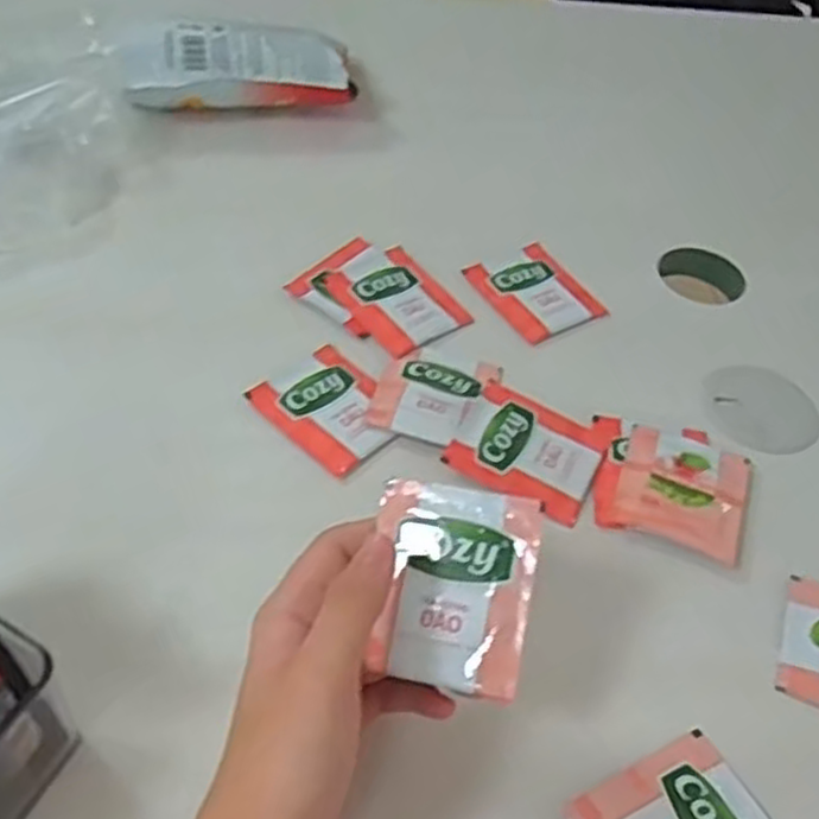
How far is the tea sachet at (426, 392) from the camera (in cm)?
49.3
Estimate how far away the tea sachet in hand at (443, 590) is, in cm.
33.4
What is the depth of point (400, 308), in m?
0.539
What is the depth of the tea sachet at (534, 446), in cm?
47.0
